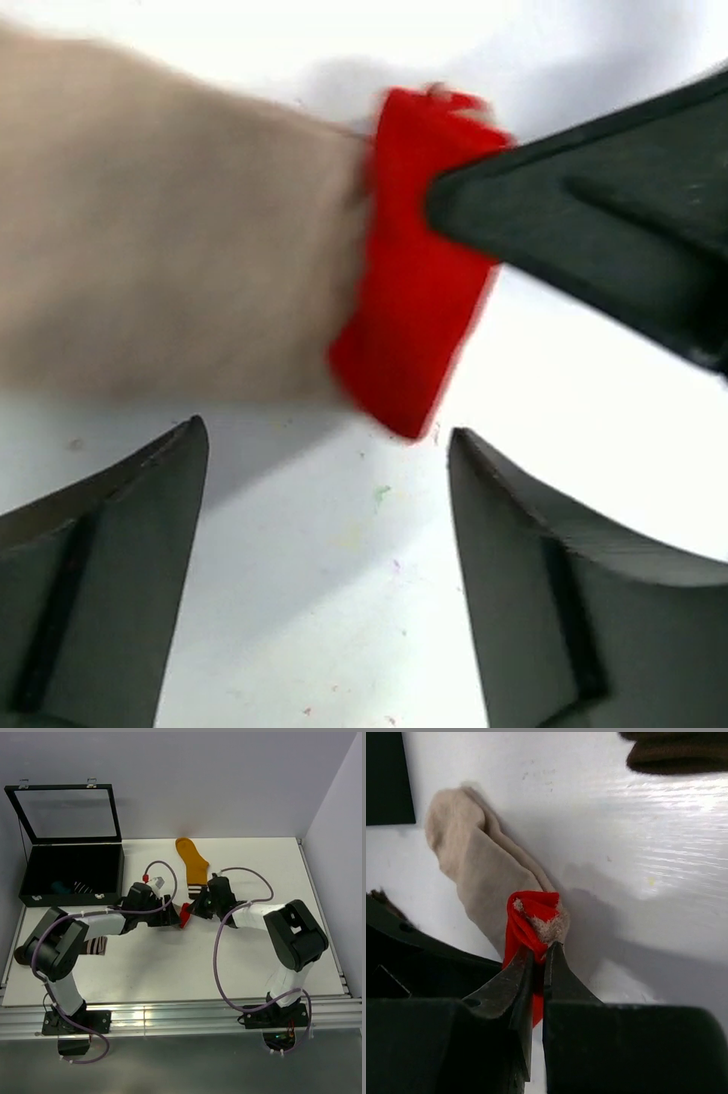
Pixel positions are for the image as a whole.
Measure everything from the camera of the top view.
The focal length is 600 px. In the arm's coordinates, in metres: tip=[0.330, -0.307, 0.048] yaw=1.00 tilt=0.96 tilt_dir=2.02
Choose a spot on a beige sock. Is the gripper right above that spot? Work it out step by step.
Beige sock: at (82, 228)
Where the gripper would land: (260, 415)
Offset right in the image ≈ -0.048 m
Offset up in the image ≈ 0.051 m
Image right, in the arm's axes = (cos(yaw), sin(yaw)) = (cos(1.00), sin(1.00)) = (0.540, 0.841)
Image up, in the arm's axes = (-sin(yaw), cos(yaw)) = (-0.841, 0.540)
Move = offset right * image right + offset up * image up = -0.048 * (0.540, 0.841) + 0.051 * (-0.841, 0.540) = (-0.069, -0.013) m
New position = tip + move = (0.330, -0.307) + (-0.069, -0.013) = (0.261, -0.320) m
Distance to move = sqrt((-0.069)^2 + (-0.013)^2) = 0.070 m
Lined up (within 0.02 m)? 0.070 >= 0.02, so no
